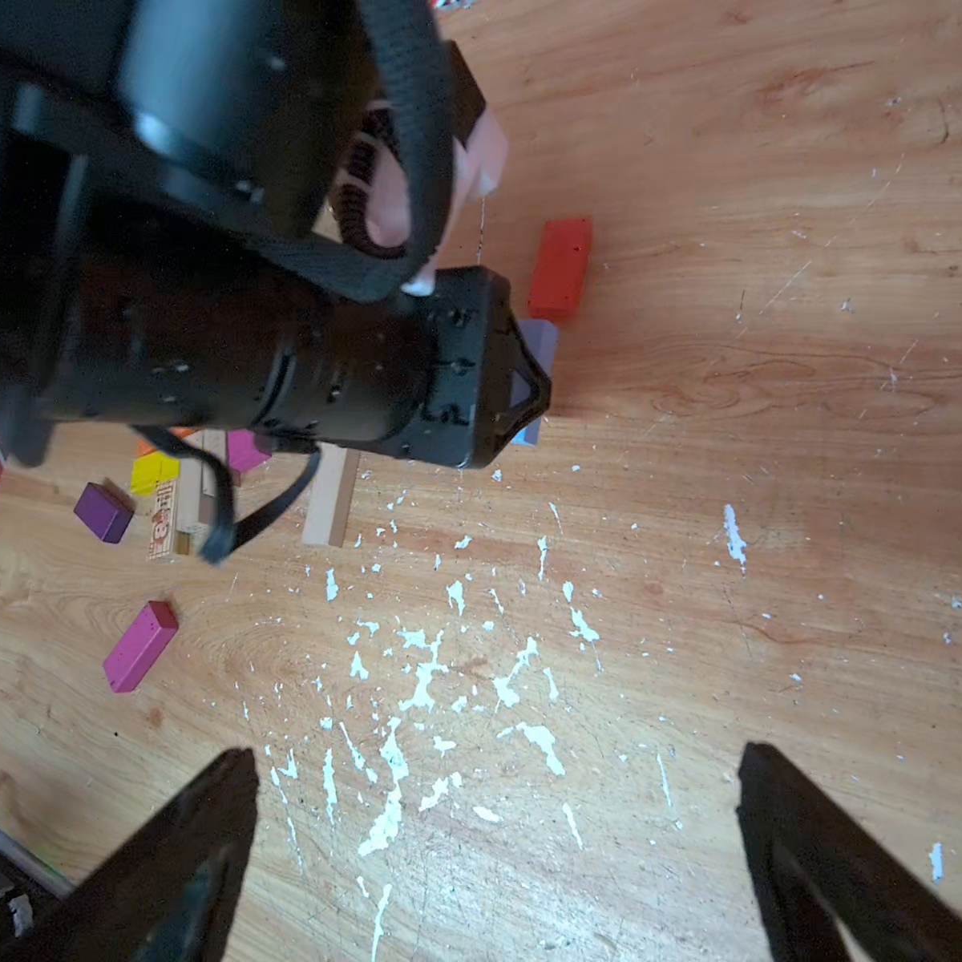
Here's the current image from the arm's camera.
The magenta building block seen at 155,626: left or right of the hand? left
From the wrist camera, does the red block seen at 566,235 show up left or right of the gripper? right
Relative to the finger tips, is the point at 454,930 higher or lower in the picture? lower
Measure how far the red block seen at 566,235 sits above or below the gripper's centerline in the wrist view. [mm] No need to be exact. 58 up
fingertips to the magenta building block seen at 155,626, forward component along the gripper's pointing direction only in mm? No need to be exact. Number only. 250
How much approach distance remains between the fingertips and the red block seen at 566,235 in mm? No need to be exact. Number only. 317
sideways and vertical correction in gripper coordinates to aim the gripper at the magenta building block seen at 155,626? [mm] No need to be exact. 263 left, 193 down
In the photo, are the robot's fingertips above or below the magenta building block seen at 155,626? below
